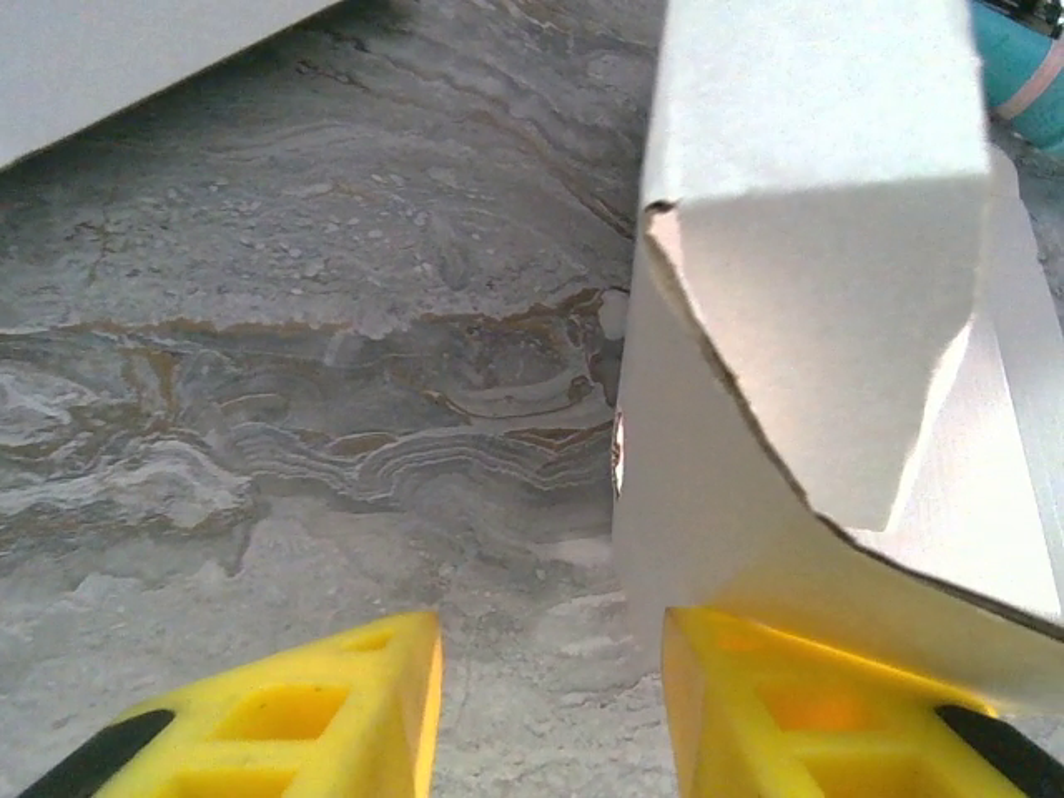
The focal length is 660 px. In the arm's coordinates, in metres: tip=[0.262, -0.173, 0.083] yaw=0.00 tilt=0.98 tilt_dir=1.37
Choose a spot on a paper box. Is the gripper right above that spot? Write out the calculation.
Paper box: at (833, 482)
Where the gripper would land: (463, 689)
Gap right in the image ≈ 0.015 m
Gap up in the image ≈ 0.009 m
Image right, in the arm's axes = (cos(yaw), sin(yaw)) = (cos(0.00), sin(0.00)) = (1.000, 0.000)
Image up, in the arm's axes = (-sin(yaw), cos(yaw)) = (0.000, 1.000)
Move = gap right × image right + gap up × image up = 0.015 × (1.000, 0.000) + 0.009 × (0.000, 1.000) = (0.015, 0.009) m
Target = tip + move = (0.262, -0.173) + (0.015, 0.009) = (0.277, -0.164) m
Distance to move = √(0.015² + 0.009²) = 0.017 m
Lined up (within 0.02 m)? 0.017 < 0.02, so yes
